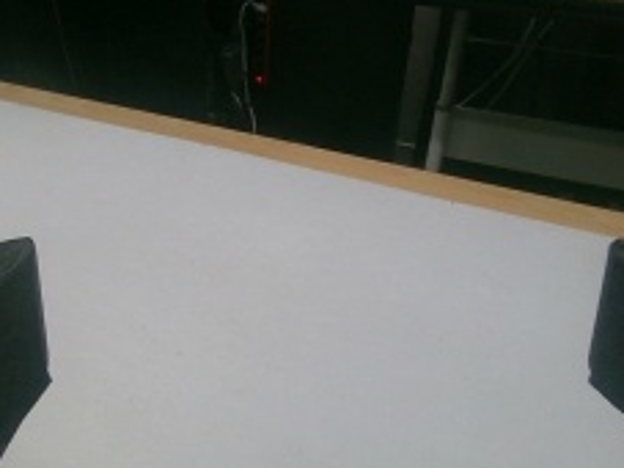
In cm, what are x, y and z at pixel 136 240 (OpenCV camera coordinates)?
(-10.0, 0.4, 33.1)

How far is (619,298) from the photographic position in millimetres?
95

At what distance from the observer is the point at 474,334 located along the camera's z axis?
28.7cm

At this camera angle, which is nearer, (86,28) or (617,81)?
(86,28)

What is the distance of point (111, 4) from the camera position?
1.56 m

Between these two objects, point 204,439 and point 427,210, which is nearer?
point 204,439

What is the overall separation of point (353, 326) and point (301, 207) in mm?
125

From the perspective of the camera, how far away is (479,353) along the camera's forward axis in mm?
275

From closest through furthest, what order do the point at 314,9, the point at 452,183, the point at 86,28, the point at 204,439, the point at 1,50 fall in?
the point at 204,439 < the point at 452,183 < the point at 1,50 < the point at 86,28 < the point at 314,9

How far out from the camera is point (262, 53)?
2.08m

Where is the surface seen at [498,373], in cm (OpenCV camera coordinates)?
(7.8, 5.9, 26.3)

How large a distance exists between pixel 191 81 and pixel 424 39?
0.69 metres

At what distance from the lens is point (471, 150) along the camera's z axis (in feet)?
5.92

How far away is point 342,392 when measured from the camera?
0.791ft

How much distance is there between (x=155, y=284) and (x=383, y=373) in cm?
11.9

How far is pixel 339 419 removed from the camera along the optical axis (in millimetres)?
228

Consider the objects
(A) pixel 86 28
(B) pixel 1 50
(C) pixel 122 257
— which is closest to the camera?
(C) pixel 122 257

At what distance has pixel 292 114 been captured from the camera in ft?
7.16

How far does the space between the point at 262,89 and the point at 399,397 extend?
2009mm

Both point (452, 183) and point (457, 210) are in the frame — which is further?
point (452, 183)

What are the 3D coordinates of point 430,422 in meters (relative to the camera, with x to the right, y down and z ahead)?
(0.044, 0.071, 0.233)

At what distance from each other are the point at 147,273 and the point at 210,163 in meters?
0.16

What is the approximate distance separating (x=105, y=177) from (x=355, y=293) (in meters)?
0.20
